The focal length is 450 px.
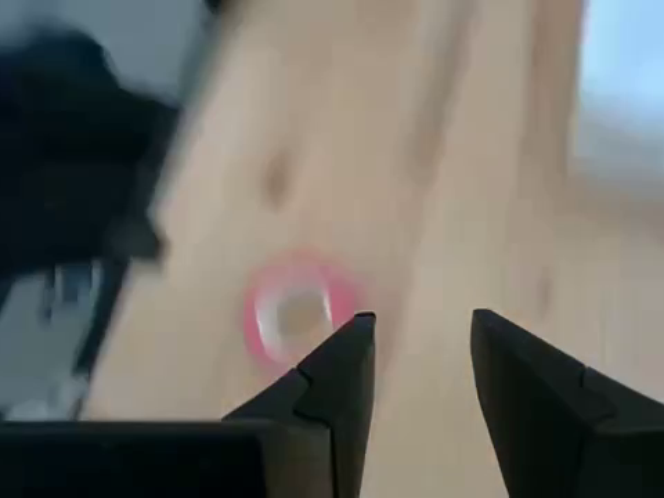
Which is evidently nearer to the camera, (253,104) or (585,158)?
(585,158)

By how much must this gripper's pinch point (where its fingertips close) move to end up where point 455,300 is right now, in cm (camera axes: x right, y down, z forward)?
(4.7, 0.9, 13.5)

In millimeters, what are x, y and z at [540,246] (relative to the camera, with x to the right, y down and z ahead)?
(113, -1, 234)

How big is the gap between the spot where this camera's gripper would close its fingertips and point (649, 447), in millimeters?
66

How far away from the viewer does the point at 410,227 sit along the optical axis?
262 mm

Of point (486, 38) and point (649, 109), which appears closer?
point (649, 109)

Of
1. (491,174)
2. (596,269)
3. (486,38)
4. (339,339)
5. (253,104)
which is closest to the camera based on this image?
(339,339)

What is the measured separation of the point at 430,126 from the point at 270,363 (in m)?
0.169

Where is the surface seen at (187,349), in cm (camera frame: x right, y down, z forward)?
(-8.9, 6.3, 29.1)

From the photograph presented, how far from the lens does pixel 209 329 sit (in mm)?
289

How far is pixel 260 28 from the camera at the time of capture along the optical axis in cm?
34.5

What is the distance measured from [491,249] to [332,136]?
127 millimetres

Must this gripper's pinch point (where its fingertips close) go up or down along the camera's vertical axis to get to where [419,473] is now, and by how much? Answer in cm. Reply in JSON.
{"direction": "down", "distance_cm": 9.5}

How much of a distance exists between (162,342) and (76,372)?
0.231 ft

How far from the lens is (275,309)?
24.9 cm

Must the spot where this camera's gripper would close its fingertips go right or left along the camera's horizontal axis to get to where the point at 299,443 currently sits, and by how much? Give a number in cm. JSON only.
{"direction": "left", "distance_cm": 2.5}

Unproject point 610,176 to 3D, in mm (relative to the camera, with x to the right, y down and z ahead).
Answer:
(151, -40, 230)

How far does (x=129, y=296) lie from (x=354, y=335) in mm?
268

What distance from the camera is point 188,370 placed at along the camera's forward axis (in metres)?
0.287

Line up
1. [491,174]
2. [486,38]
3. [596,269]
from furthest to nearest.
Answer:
[486,38], [491,174], [596,269]

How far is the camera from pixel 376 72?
300 mm

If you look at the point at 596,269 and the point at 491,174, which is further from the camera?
the point at 491,174

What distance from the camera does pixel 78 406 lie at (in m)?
0.303

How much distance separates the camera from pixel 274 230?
293 mm

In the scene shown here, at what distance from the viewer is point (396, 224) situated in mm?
266

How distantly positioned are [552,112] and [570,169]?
1.48 inches

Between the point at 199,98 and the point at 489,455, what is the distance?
0.305m
